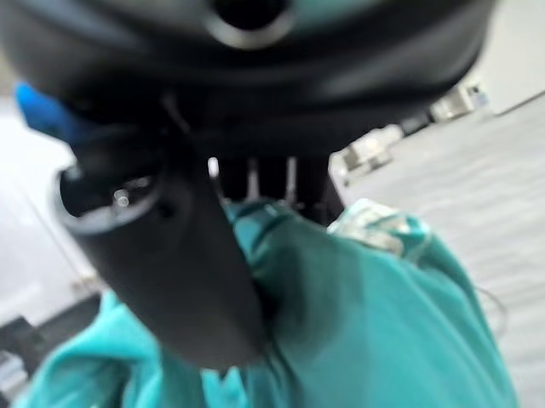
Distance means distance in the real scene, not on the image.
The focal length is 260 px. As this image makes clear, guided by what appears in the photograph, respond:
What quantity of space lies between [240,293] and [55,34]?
0.229ft

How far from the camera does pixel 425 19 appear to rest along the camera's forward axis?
0.141ft

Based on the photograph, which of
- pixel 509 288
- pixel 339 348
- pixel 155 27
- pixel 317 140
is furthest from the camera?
pixel 509 288

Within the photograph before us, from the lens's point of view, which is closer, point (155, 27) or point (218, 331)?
point (155, 27)

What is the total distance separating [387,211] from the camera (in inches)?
5.66

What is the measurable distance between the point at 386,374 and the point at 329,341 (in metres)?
0.022

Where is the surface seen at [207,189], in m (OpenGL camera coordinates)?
(-0.016, 0.005, -0.061)

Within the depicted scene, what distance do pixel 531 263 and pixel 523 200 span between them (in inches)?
18.89

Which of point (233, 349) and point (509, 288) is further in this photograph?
point (509, 288)

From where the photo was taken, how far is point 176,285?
63mm

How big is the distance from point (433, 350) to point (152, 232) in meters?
0.105

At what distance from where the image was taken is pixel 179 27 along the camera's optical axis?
0.135 ft

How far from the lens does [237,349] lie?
0.085 m

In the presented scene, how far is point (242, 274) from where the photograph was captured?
77 millimetres

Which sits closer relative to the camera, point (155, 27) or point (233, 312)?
point (155, 27)

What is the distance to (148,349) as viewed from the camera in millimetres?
101

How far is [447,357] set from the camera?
94 millimetres

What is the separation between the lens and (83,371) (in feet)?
0.332

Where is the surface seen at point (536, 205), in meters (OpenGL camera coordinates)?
(1.194, 0.033, -1.147)

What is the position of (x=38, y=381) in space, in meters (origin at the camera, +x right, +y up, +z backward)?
(-0.090, -0.066, -0.098)

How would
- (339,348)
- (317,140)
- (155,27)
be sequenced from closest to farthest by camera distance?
1. (155,27)
2. (317,140)
3. (339,348)

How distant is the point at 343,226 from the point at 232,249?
3.57 inches

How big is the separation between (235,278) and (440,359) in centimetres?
8.2
